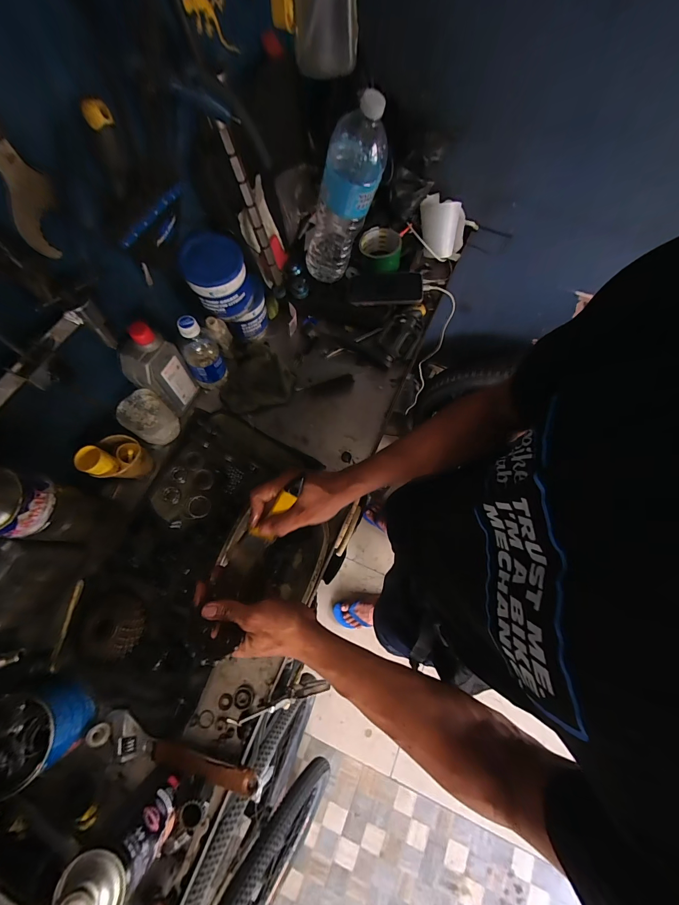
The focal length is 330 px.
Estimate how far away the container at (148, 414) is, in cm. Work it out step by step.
Opposite edges: (125, 397), (172, 442)
Real span ≈ 11.3 cm
Span in the image = √((172 − 125)² + (442 − 397)²) = 65 px
Distance from the camera = focal length × real span / span in the image = 330 × 11.3 / 65 = 57.4 cm
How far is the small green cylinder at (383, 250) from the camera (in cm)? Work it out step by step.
Opposite edges: (377, 226), (377, 273)
Real span ≈ 9.5 cm
Span in the image = 273 − 226 = 47 px
Distance from the camera = focal length × real span / span in the image = 330 × 9.5 / 47 = 66.7 cm
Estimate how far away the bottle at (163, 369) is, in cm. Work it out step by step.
Opposite edges: (125, 342), (196, 397)
Real span ≈ 15.4 cm
Span in the image = √((196 − 125)² + (397 − 342)²) = 90 px
Distance from the camera = focal length × real span / span in the image = 330 × 15.4 / 90 = 56.5 cm
